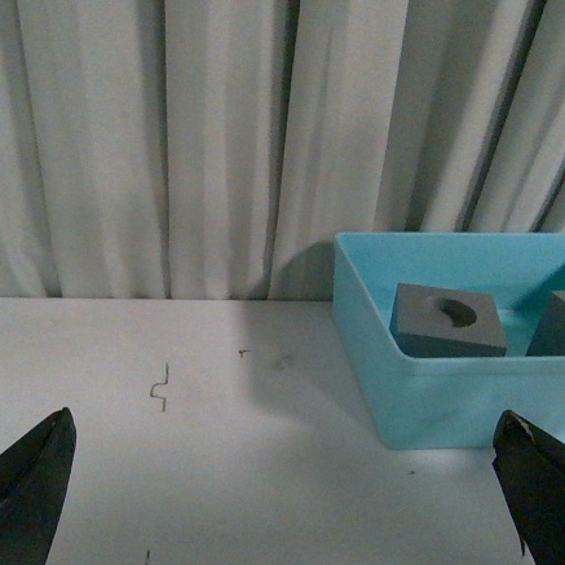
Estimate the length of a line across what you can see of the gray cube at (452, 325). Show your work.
Actual size: about 9.5 cm
Endpoints: (392, 318), (505, 332)
Size in the image = sqrt((505 - 392)^2 + (332 - 318)^2) = 114 px
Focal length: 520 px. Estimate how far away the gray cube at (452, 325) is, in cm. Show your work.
Depth = focal length * actual size / size in the image = 520 * 9.5 / 114 = 43.3 cm
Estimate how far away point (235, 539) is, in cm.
36.4
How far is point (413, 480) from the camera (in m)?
0.410
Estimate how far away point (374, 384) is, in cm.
45.7
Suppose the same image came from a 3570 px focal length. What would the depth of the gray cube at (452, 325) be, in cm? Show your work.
Depth = focal length * actual size / size in the image = 3570 * 9.5 / 114 = 297.5 cm
